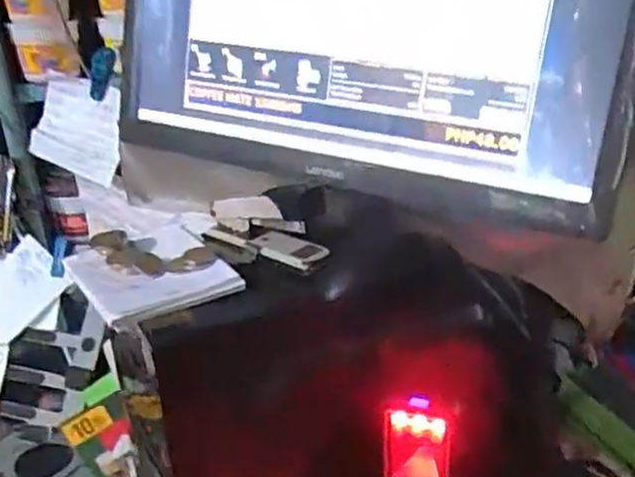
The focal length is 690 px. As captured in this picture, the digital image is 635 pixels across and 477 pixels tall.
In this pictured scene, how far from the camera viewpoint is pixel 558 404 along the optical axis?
2.556 ft

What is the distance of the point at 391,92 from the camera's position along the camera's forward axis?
0.55 m

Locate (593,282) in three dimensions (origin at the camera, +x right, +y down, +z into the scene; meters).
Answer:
(0.199, 0.031, 0.480)

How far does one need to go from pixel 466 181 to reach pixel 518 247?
0.212 feet

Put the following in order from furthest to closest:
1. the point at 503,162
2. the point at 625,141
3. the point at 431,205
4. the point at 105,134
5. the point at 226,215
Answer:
the point at 105,134, the point at 226,215, the point at 431,205, the point at 503,162, the point at 625,141

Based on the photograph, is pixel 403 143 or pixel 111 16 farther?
pixel 111 16

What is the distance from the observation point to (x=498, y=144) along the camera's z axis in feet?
1.62

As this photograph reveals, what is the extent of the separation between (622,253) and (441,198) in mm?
141

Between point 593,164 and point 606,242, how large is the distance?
0.186 feet

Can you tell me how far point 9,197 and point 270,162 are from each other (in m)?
0.69

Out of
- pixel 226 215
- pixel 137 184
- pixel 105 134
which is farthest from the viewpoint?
pixel 105 134

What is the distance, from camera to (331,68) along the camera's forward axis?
566 mm

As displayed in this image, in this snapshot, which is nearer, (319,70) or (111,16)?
(319,70)

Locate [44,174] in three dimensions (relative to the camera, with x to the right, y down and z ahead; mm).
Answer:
(-447, -104, 1216)

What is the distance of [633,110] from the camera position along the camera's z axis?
439 millimetres

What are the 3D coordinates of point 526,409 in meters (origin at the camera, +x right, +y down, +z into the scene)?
(0.246, 0.201, 0.785)

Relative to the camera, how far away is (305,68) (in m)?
0.59

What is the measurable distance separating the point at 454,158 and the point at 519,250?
86 millimetres

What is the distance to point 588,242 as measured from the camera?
470 mm

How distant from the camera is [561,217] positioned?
0.47 m

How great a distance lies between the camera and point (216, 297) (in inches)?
22.43

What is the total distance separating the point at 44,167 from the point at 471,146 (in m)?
0.89

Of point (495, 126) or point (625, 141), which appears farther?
point (495, 126)
